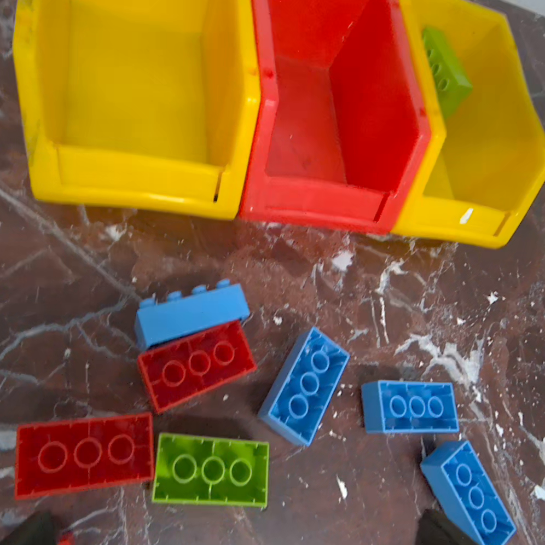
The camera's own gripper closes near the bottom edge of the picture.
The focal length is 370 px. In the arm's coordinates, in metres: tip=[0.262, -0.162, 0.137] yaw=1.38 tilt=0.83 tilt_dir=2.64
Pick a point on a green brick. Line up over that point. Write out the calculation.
Green brick: pixel (209, 471)
Where the gripper would land: (165, 494)
Gap right in the image ≈ 0.025 m
Gap up in the image ≈ 0.010 m
Image right, in the arm's axes = (cos(yaw), sin(yaw)) = (cos(1.38), sin(1.38)) = (0.190, 0.982)
Image up, in the arm's axes = (-sin(yaw), cos(yaw)) = (-0.982, 0.190)
Move = gap right * image right + gap up * image up = 0.025 * (0.190, 0.982) + 0.010 * (-0.982, 0.190) = (-0.005, 0.026) m
Goal = tip + move = (0.262, -0.162) + (-0.005, 0.026) = (0.257, -0.136) m
Length of the move = sqrt((-0.005)^2 + 0.026^2) = 0.026 m
Lined up already (within 0.02 m)? 0.026 >= 0.02, so no
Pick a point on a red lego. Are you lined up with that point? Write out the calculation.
Red lego: pixel (206, 360)
Where the gripper would land: (165, 494)
Gap right in the image ≈ 0.019 m
Gap up in the image ≈ 0.068 m
Image right, in the arm's axes = (cos(yaw), sin(yaw)) = (cos(1.38), sin(1.38)) = (0.190, 0.982)
Image up, in the arm's axes = (-sin(yaw), cos(yaw)) = (-0.982, 0.190)
Move = gap right * image right + gap up * image up = 0.019 * (0.190, 0.982) + 0.068 * (-0.982, 0.190) = (-0.063, 0.032) m
Goal = tip + move = (0.262, -0.162) + (-0.063, 0.032) = (0.199, -0.130) m
Length of the move = sqrt((-0.063)^2 + 0.032^2) = 0.071 m
Lined up (within 0.02 m)? 0.071 >= 0.02, so no
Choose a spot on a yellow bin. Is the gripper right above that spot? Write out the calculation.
Yellow bin: pixel (136, 73)
Where the gripper would land: (165, 494)
Gap right in the image ≈ -0.035 m
Gap up in the image ≈ 0.271 m
Image right, in the arm's axes = (cos(yaw), sin(yaw)) = (cos(1.38), sin(1.38)) = (0.190, 0.982)
Image up, in the arm's axes = (-sin(yaw), cos(yaw)) = (-0.982, 0.190)
Move = gap right * image right + gap up * image up = -0.035 * (0.190, 0.982) + 0.271 * (-0.982, 0.190) = (-0.273, 0.017) m
Goal = tip + move = (0.262, -0.162) + (-0.273, 0.017) = (-0.011, -0.145) m
Length of the move = sqrt((-0.273)^2 + 0.017^2) = 0.274 m
Lined up (within 0.02 m)? 0.274 >= 0.02, so no
